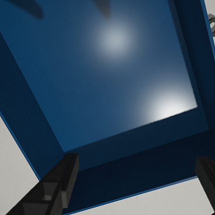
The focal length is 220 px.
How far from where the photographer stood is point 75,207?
27.1 cm

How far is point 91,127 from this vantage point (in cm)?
32.0

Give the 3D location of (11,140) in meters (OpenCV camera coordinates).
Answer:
(-0.147, 0.050, 0.337)

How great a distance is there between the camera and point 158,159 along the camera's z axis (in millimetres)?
294

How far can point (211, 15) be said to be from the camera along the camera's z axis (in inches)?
10.41

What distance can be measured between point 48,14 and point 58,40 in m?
0.032

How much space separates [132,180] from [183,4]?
8.31 inches

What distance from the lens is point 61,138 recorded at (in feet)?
1.076

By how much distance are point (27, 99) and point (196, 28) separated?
0.709 feet

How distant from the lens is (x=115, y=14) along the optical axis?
0.267 m

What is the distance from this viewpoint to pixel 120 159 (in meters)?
0.331

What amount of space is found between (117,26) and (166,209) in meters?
0.301

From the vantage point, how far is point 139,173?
28.3cm

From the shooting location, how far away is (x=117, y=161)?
0.330 metres

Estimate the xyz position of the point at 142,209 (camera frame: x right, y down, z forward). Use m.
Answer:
(0.060, 0.173, 0.370)

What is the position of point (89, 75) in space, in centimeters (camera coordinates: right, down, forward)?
(-2.5, -4.3, 29.4)

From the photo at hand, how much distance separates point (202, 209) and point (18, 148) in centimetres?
31.7
